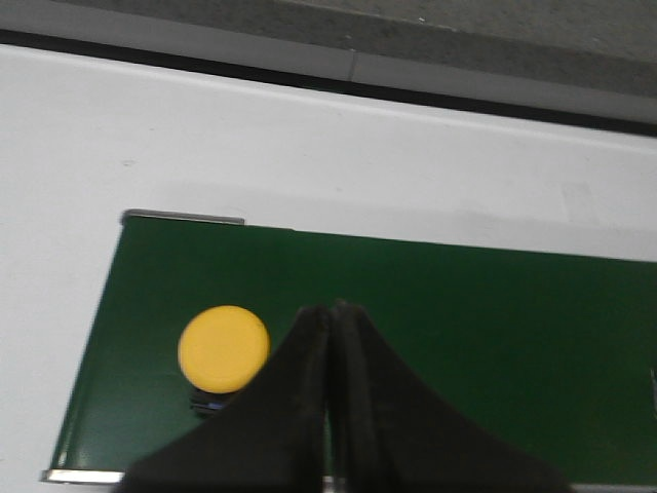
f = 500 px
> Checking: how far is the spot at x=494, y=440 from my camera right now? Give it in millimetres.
~67 mm
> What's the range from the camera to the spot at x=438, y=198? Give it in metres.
~0.452 m
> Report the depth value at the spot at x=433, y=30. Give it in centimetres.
~42.9 cm
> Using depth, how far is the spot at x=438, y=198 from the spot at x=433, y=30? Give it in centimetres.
~14.4 cm
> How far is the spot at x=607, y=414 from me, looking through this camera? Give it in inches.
~12.0 in
